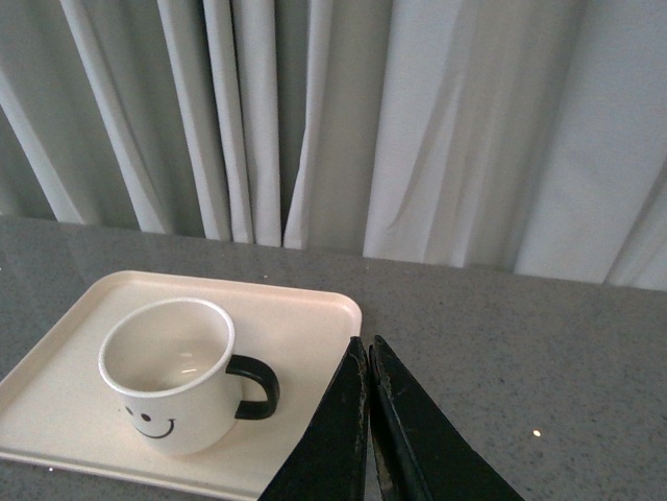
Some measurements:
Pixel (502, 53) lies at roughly 37 centimetres from the camera.
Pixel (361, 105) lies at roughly 44 centimetres from the camera.
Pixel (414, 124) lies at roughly 40 centimetres from the camera.
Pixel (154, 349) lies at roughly 35 centimetres from the camera.
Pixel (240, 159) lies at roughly 49 centimetres from the camera.
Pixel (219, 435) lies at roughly 32 centimetres from the camera.
